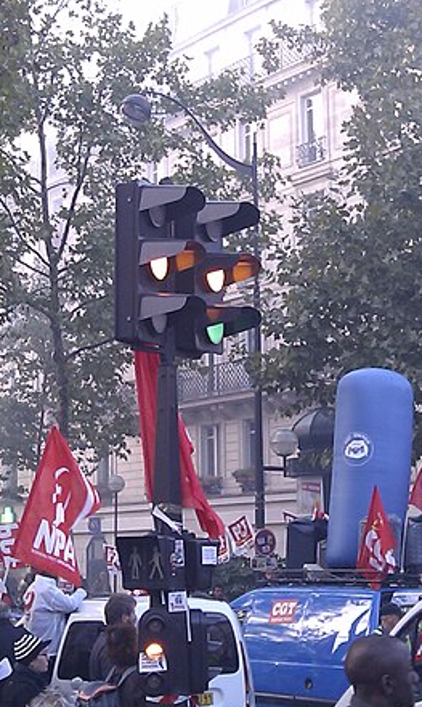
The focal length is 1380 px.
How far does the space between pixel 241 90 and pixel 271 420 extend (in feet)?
44.3

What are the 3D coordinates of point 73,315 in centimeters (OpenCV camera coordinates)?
(-270, -74, 2697)

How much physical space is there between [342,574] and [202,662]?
7677mm

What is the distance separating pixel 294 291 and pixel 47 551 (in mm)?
10706

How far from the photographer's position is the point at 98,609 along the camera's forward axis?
12.1 m

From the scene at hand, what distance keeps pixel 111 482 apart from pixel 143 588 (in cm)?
3050

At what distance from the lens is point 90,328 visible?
26944 millimetres

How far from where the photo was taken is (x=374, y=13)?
23052mm

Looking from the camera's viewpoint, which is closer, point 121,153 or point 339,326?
point 339,326

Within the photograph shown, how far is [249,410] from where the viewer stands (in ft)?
135

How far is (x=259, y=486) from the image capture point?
22.9 metres

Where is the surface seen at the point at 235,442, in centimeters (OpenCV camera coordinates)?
(73, 269, 4173)

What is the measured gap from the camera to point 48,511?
35.1 feet

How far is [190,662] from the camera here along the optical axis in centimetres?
662

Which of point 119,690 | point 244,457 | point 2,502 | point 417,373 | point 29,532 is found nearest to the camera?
point 119,690

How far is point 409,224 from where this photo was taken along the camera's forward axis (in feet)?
65.4

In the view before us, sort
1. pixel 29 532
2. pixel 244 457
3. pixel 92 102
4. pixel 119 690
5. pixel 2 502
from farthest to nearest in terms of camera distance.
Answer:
pixel 2 502
pixel 244 457
pixel 92 102
pixel 29 532
pixel 119 690

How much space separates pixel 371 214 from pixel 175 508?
14.0m

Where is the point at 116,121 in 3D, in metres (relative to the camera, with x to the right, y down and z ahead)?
(-1.86, -4.54, 26.93)

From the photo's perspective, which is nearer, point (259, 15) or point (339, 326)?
point (339, 326)

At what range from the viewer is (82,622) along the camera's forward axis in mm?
12039

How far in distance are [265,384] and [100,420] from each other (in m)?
8.88

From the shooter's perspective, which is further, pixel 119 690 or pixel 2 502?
pixel 2 502
